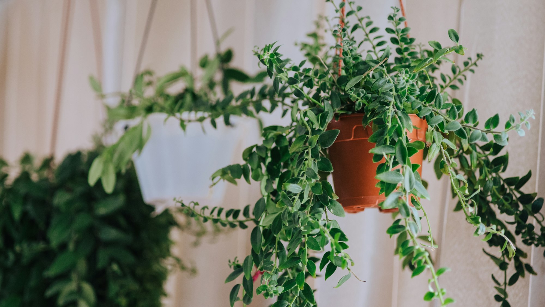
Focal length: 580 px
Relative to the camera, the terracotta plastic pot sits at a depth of 70.4 centimeters.
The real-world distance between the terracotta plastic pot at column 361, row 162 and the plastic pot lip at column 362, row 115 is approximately 5.8 centimeters.
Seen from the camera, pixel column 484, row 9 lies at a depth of 86.1 centimeters.
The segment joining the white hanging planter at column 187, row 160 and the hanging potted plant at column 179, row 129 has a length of 5.3 centimeters.
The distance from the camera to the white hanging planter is 97.3 centimeters.
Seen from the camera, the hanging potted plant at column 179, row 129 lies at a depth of 96.5 centimeters.
